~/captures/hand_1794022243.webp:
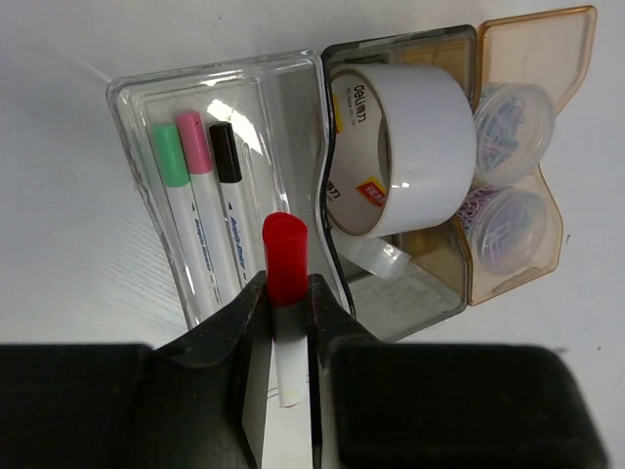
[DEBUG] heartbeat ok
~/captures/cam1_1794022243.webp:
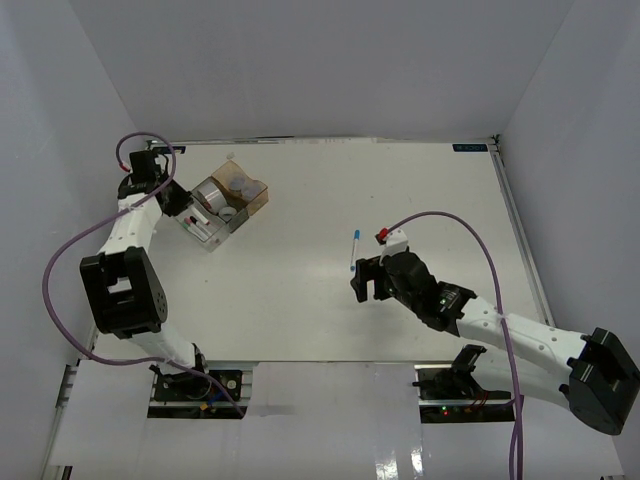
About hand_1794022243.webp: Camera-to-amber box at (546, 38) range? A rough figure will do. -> 19 centimeters
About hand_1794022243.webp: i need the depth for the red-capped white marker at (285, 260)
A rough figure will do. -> 11 centimeters
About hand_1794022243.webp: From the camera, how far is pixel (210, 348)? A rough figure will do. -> 8 centimeters
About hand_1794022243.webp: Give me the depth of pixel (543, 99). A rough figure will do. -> 21 centimeters
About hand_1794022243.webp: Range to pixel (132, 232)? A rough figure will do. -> 21 centimeters
